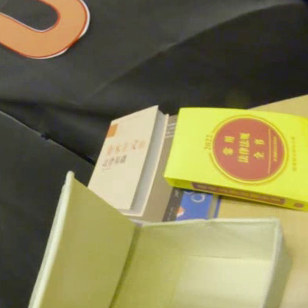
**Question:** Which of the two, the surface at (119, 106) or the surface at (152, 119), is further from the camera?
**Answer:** The surface at (119, 106).

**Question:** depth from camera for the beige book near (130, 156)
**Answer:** 21.6 inches.

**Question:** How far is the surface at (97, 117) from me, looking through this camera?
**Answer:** 30.2 inches.

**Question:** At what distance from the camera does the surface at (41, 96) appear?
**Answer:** 28.0 inches.

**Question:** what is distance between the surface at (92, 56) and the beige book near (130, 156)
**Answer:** 12.3 inches.

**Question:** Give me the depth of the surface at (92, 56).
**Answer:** 23.6 inches.

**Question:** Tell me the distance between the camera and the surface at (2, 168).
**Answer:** 28.9 inches.

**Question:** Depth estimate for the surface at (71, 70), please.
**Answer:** 25.1 inches.

